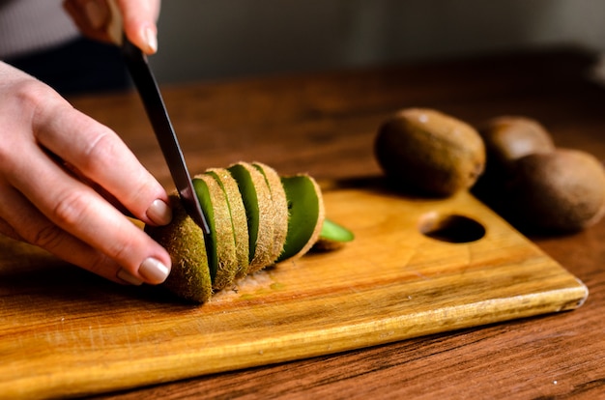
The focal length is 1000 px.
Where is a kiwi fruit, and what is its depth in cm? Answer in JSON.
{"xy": [242, 228], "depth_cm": 42.0}
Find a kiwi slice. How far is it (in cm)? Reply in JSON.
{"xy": [217, 230], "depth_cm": 41.3}
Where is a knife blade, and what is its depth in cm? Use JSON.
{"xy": [162, 129], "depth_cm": 40.9}
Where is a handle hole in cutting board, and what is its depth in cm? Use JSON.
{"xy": [450, 228], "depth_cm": 52.2}
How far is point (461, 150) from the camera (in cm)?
51.1
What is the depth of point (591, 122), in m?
0.677
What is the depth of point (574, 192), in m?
0.496
